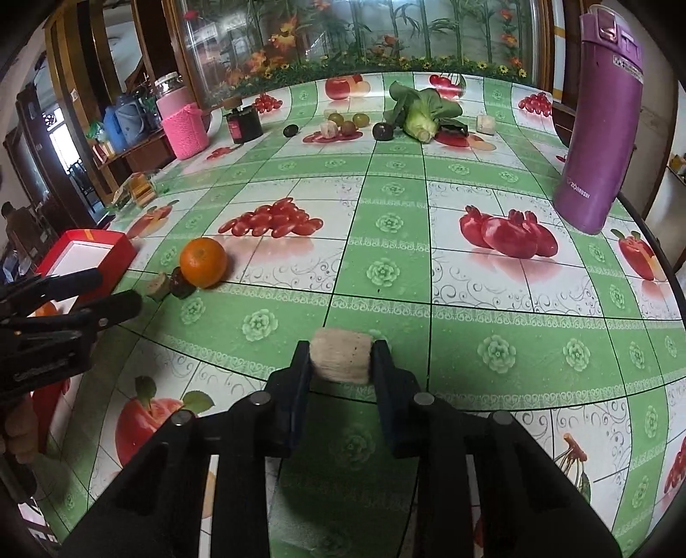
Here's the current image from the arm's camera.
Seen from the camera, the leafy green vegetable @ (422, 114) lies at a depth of 27.5 centimetres.
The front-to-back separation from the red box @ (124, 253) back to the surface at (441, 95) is 16.3 centimetres.
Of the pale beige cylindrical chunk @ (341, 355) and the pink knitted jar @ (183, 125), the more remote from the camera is the pink knitted jar.
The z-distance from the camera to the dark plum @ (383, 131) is 29.3 centimetres.
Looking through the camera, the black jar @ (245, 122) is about 36.5 centimetres away.
